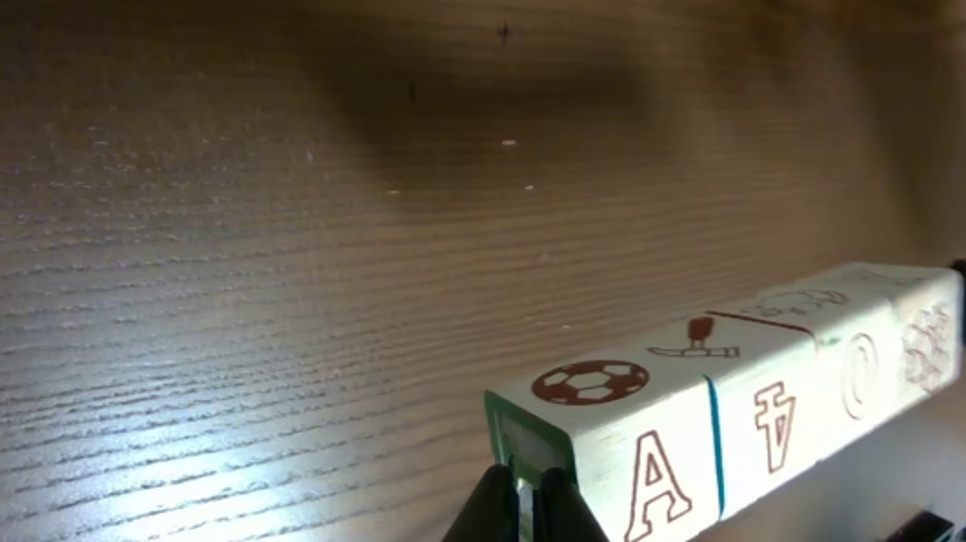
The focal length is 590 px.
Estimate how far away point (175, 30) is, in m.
0.142
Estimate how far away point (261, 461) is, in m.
0.177
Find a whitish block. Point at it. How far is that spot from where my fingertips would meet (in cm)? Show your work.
Where the fingertips would meet: at (521, 498), depth ~ 9.5 cm
Whitish block: at (688, 417), depth ~ 10.0 cm
Forward = object depth - fingertip depth = 10.0 - 9.5 = 0.5 cm
Right of the fingertips ~ 2.8 cm
Down from the fingertips ~ -1.2 cm
Straight-line distance = sqrt(forward**2 + right**2 + down**2) = sqrt(0.5**2 + 2.8**2 + (-1.2)**2) = 3.1 cm
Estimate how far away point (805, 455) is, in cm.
12.0
